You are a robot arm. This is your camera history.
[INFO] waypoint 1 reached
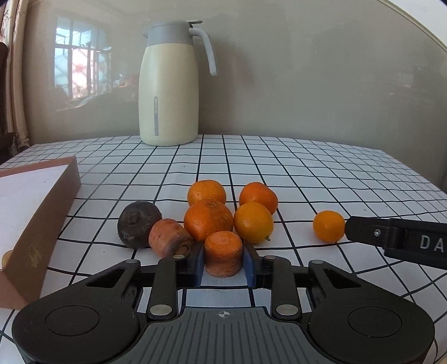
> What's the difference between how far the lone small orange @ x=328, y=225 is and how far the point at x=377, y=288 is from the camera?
The lone small orange @ x=328, y=225 is 118 millimetres farther back.
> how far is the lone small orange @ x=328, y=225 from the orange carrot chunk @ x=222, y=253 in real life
~106 millimetres
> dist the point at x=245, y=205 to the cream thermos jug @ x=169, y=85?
Approximately 310 millimetres.
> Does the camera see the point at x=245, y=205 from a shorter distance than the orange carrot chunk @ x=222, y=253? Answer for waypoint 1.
Nope
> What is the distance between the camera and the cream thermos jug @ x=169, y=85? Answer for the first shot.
It's roughly 381 millimetres from the lens.
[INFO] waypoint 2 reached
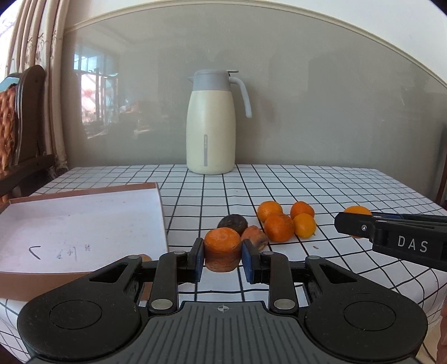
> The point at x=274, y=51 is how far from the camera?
The point at x=274, y=51 sits about 533 millimetres away.
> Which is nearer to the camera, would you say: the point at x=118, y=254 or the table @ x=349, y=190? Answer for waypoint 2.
Looks like the point at x=118, y=254.
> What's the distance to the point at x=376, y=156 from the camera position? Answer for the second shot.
Somewhere near 671 millimetres.
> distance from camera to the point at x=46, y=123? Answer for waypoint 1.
Looks like 501 millimetres.
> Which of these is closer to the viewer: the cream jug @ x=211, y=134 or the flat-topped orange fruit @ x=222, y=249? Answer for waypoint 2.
The flat-topped orange fruit is nearer the lens.
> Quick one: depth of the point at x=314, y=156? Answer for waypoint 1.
Roughly 424 millimetres.
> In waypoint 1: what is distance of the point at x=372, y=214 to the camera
It's about 231 millimetres away.
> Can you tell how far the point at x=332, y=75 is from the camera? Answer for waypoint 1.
About 493 millimetres from the camera.
